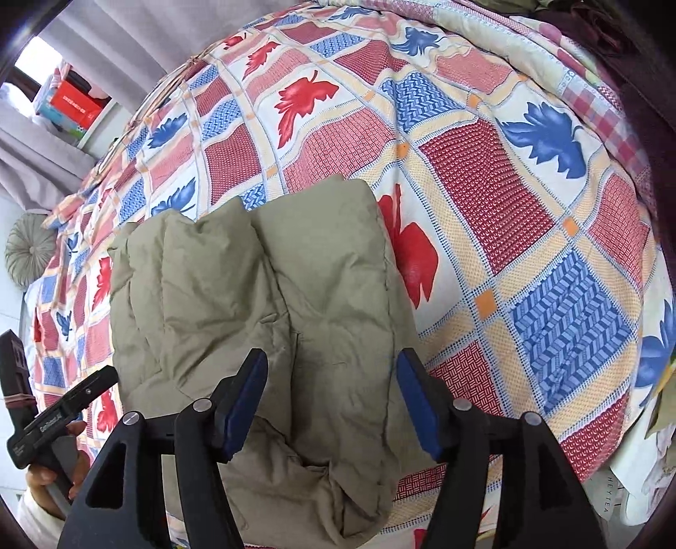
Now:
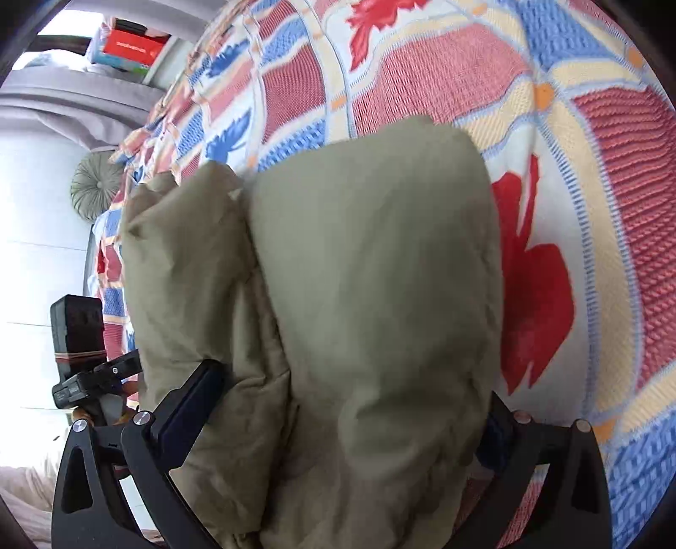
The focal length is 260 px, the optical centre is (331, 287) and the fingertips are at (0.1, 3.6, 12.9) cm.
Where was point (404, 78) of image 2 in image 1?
[320, 152]
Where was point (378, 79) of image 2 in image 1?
[302, 153]
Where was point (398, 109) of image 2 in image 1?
[317, 173]
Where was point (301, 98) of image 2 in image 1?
[241, 168]
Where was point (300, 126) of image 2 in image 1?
[244, 190]
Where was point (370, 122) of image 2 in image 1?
[297, 183]
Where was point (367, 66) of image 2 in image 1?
[292, 144]
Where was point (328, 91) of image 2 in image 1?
[263, 162]
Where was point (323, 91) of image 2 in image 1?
[258, 163]
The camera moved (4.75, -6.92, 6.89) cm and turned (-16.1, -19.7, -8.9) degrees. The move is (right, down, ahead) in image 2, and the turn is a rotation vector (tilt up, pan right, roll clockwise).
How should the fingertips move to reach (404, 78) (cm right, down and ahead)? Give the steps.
In image 1: (320, 152)
Lens distortion: too large to triangulate
Depth ≈ 13.3 cm
Right of the camera ≈ 5.2 cm
Down from the camera ≈ -14.8 cm
From the fingertips = (right, down, depth) - fingertips = (5.2, -14.8, 13.3) - (0.1, 3.6, 12.9) = (5.1, -18.4, 0.4) cm
Would closing now pinch that exact spot? no
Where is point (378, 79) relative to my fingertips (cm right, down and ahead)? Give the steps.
In image 1: (302, 153)
Lens distortion: too large to triangulate
Depth ≈ 15.7 cm
Right of the camera ≈ 3.9 cm
Down from the camera ≈ -16.8 cm
From the fingertips = (right, down, depth) - fingertips = (3.9, -16.8, 15.7) - (0.1, 3.6, 12.9) = (3.8, -20.4, 2.8) cm
Would closing now pinch that exact spot? no
